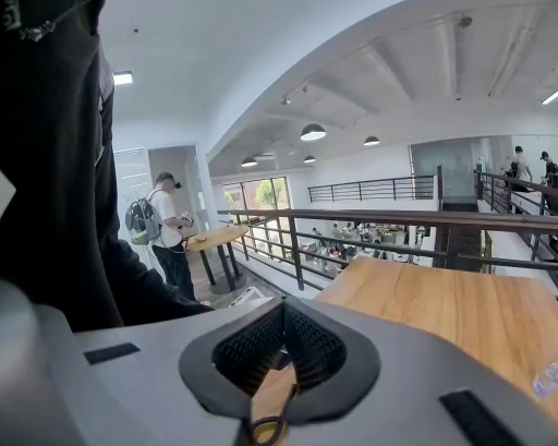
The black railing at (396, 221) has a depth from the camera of 0.80 meters.
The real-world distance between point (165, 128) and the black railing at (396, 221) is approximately 3.55 meters.
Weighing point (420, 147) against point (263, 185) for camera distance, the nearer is point (420, 147).
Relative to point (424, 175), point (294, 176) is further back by 3.16 meters.
